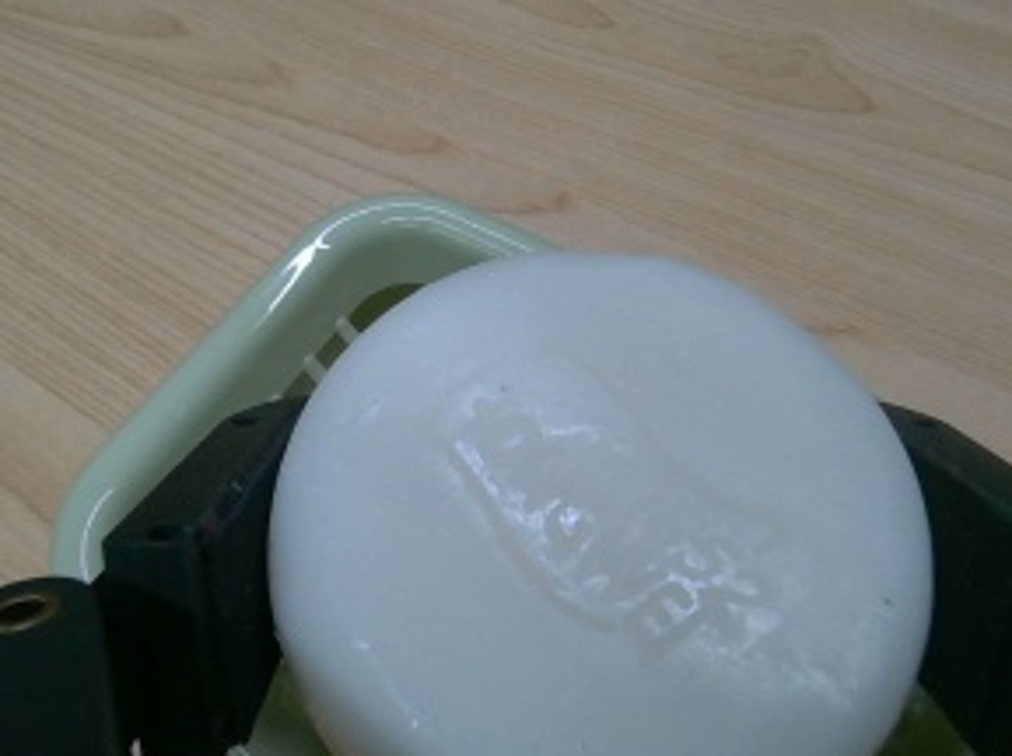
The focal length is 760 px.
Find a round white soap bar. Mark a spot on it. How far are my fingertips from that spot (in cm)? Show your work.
Where the fingertips would meet: at (570, 463), depth ≈ 11.2 cm
Round white soap bar: at (600, 530), depth ≈ 6.8 cm
Ahead = object depth - fingertip depth = 6.8 - 11.2 = -4.4 cm
Right of the fingertips ≈ -0.1 cm
Down from the fingertips ≈ 0.3 cm
Total distance = sqrt(ahead^2 + right^2 + down^2) = sqrt((-4.4)^2 + (-0.1)^2 + 0.3^2) = 4.4 cm
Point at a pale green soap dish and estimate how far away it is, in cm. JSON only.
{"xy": [400, 239], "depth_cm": 12.5}
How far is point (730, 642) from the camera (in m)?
0.064
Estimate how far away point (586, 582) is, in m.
0.066
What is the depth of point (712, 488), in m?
0.069
